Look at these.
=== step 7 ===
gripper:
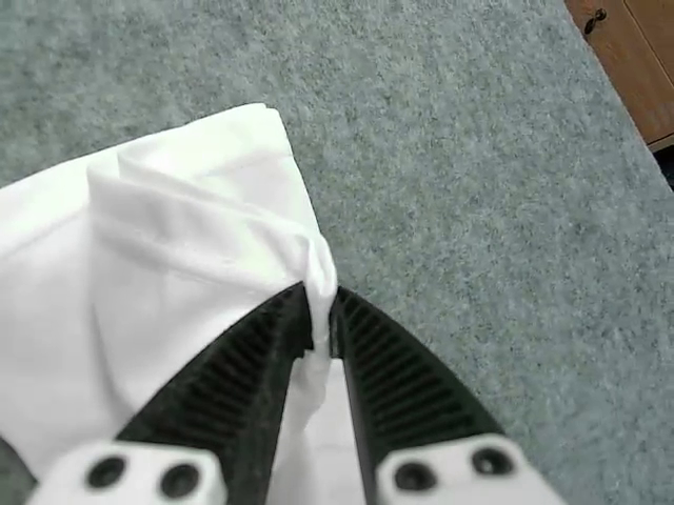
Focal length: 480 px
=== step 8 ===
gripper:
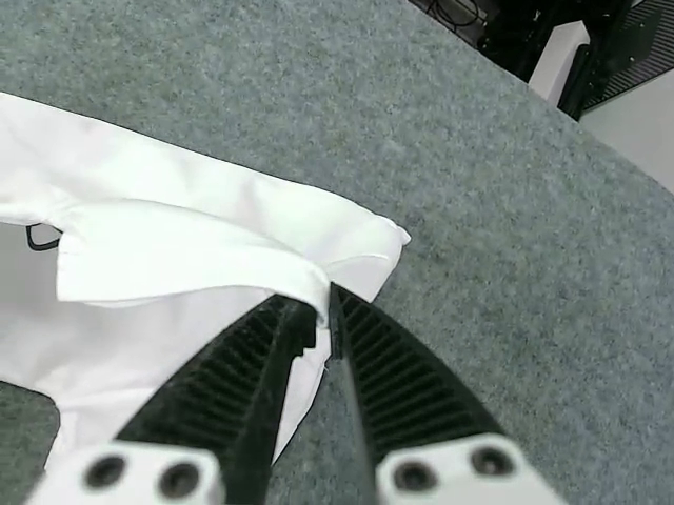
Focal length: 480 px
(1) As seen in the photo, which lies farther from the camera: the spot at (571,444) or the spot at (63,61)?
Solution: The spot at (571,444)
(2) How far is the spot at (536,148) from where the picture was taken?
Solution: About 38.2 cm
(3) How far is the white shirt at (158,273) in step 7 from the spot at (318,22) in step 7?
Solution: About 12.8 cm
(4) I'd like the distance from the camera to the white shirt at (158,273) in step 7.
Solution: About 15.6 cm
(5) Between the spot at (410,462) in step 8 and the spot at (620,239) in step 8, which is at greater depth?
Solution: The spot at (620,239) in step 8
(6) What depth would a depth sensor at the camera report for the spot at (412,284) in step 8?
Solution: About 33.9 cm
